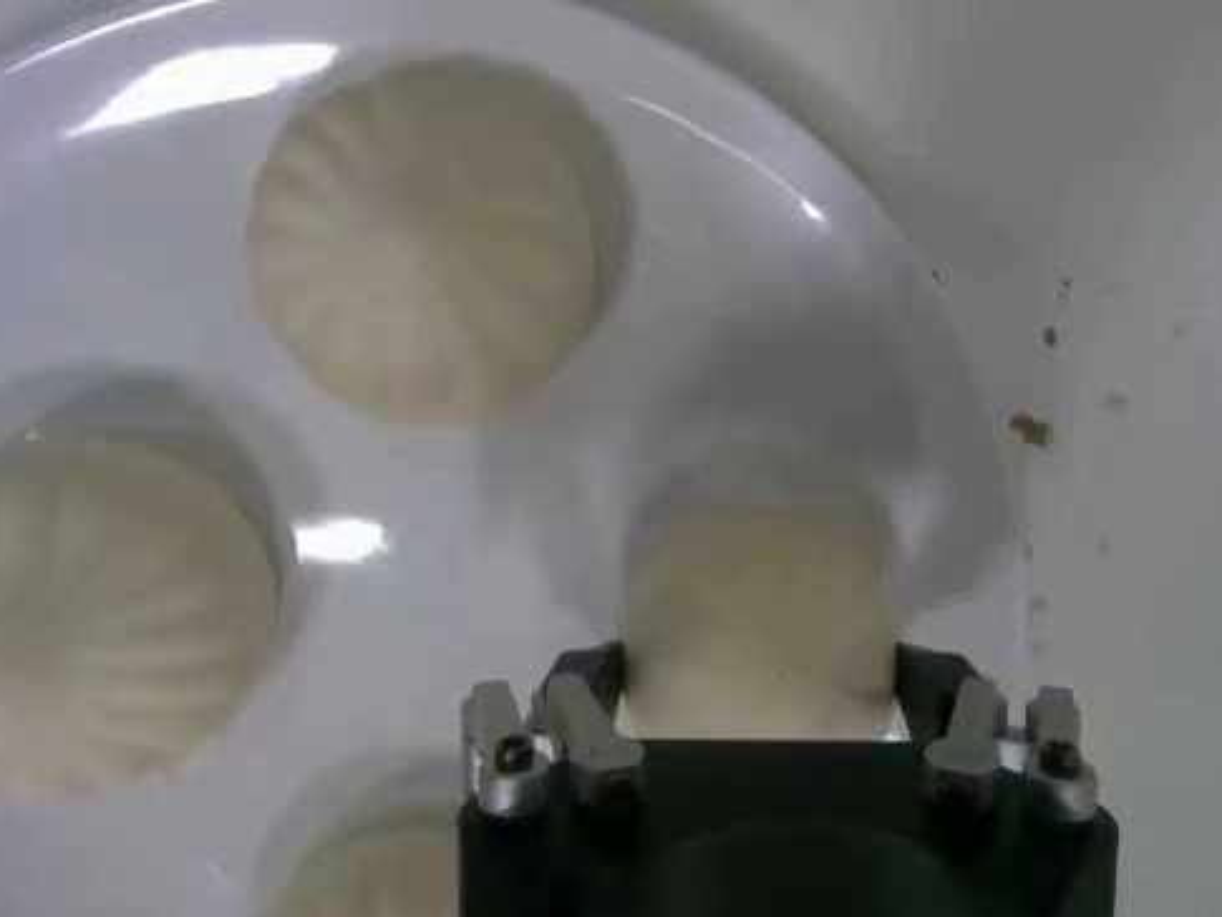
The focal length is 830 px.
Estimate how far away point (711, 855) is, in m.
0.131
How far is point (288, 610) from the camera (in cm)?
21.4
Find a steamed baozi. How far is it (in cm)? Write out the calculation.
Position in the image: (86, 560)
Edge pixels: (90, 442), (90, 794)
Span in the image = 794 - 442 = 352 px
True span: about 7.9 cm
Depth = focal length * true span / span in the image = 830 * 7.9 / 352 = 18.6 cm
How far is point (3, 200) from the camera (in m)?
0.184
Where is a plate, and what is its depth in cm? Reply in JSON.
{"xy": [769, 381], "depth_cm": 22.9}
